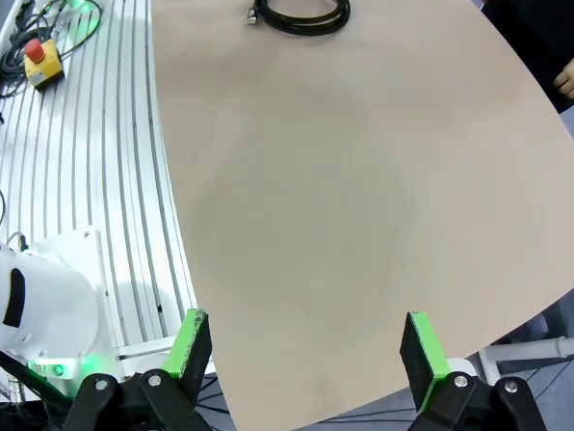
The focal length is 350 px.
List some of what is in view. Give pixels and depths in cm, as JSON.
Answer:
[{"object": "yellow emergency-stop box", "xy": [42, 62], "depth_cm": 52.9}]

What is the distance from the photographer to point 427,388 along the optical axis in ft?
0.312

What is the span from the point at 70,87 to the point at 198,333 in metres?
0.687

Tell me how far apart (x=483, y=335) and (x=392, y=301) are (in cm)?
11.4

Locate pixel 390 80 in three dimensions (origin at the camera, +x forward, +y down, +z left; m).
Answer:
(0.423, -0.179, -0.136)

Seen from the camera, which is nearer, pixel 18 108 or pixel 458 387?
pixel 458 387

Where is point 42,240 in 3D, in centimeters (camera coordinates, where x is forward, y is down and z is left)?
(46.1, 3.9, 39.2)

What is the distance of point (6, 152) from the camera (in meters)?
0.520

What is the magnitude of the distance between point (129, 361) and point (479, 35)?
29.95 inches

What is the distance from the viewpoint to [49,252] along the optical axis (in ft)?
1.477

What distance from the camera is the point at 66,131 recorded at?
541mm

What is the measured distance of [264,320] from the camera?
30.9cm

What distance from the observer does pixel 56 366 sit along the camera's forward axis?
0.379 metres

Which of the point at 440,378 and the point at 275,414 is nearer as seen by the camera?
the point at 440,378

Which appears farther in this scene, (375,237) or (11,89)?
(11,89)

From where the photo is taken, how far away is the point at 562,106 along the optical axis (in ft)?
2.327

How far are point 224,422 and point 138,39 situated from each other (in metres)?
1.116

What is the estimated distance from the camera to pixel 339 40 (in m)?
0.446
